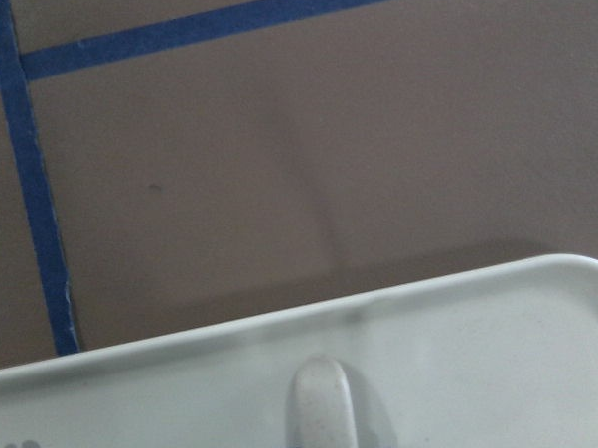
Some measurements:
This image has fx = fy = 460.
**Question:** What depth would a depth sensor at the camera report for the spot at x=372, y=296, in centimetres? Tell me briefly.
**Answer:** The z-distance from the camera to the spot at x=372, y=296 is 15.6cm.

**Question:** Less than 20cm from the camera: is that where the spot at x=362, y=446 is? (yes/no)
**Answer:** Yes

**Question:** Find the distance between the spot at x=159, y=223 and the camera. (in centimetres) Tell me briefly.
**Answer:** The depth of the spot at x=159, y=223 is 16.1cm.

